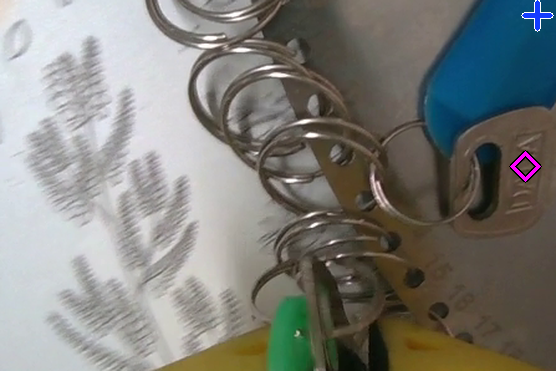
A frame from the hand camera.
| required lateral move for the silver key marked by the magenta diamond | right |
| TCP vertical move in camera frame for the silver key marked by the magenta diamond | up |
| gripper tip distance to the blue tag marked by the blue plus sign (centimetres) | 7.0 |
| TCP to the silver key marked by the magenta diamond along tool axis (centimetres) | 1.1 |
